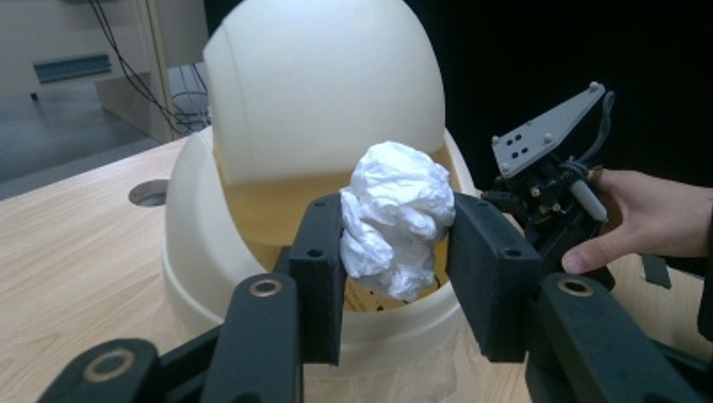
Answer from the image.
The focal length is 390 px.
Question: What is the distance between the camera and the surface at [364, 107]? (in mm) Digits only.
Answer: 125

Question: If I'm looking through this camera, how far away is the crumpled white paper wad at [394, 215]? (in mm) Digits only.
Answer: 92

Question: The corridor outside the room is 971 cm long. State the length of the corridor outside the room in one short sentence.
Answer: The corridor is 971 cm long.

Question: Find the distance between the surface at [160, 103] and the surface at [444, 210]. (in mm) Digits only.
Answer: 1730

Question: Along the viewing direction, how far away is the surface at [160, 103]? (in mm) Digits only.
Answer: 1566

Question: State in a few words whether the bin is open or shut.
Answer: Open

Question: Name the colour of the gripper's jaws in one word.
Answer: Black

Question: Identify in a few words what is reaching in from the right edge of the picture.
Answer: A person's hand

